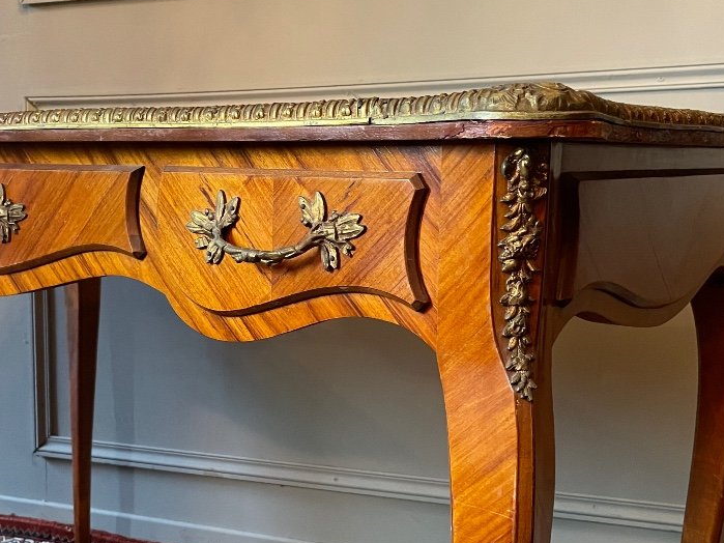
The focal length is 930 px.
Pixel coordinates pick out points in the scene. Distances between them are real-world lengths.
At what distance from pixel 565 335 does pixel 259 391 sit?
21.3 inches

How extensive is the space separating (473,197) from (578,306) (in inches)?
5.4

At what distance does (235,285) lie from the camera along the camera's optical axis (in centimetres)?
83

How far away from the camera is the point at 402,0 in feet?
4.96

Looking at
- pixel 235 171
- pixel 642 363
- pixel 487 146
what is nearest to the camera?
pixel 487 146

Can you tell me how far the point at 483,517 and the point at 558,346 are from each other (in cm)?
86

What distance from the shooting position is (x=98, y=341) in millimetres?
1755

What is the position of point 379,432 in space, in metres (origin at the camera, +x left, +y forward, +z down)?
(-0.03, 1.60, 0.28)

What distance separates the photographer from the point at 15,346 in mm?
1807

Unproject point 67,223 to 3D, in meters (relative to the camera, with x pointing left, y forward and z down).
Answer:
(0.30, 0.93, -0.05)

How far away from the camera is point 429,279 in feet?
2.40

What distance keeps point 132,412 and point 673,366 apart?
97 cm

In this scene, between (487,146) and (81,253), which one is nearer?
(487,146)

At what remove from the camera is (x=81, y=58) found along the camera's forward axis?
1.69 metres

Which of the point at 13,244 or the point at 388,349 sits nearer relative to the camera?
the point at 13,244

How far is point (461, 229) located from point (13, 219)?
19.9 inches

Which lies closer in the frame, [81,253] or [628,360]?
[81,253]

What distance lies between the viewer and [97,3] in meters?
1.67

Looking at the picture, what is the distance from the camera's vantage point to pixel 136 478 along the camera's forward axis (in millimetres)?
1760

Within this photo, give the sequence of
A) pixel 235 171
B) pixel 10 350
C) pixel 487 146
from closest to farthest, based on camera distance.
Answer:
pixel 487 146 < pixel 235 171 < pixel 10 350

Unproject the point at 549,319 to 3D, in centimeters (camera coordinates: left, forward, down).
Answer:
(-14, 71, 4)

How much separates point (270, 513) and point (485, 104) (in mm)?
1176

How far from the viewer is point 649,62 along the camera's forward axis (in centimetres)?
142
